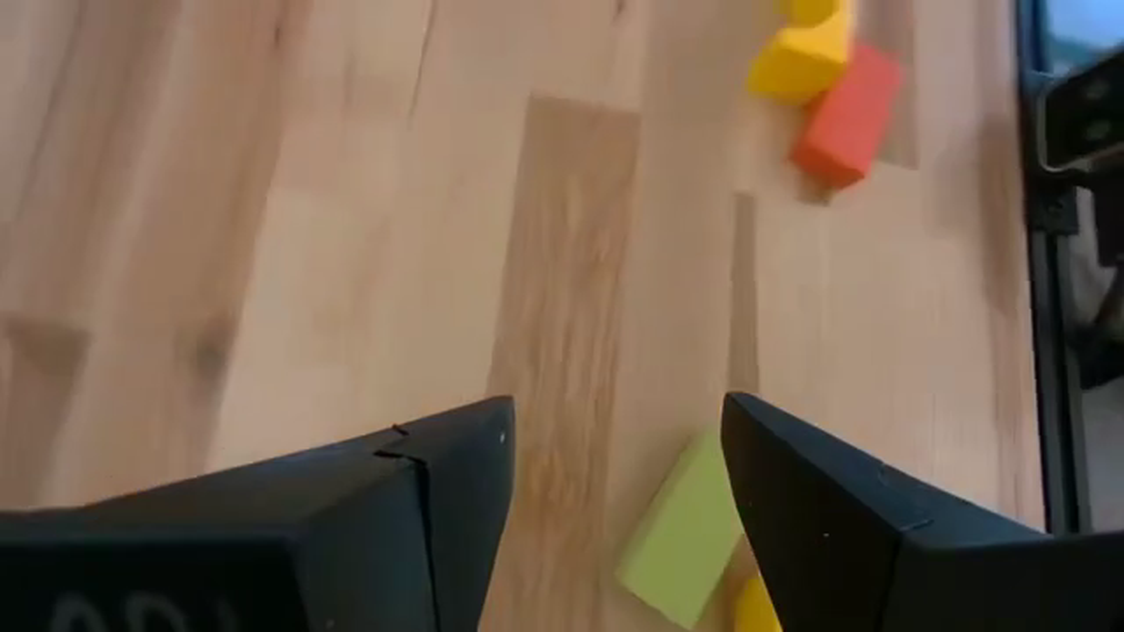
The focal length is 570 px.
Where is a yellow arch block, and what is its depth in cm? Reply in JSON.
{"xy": [801, 62], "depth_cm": 22.6}
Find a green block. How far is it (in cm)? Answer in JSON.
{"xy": [680, 546], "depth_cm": 19.0}
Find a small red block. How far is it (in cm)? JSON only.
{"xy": [849, 114], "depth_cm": 23.2}
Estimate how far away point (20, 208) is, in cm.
18.7
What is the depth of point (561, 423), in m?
0.204
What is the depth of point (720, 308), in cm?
22.3
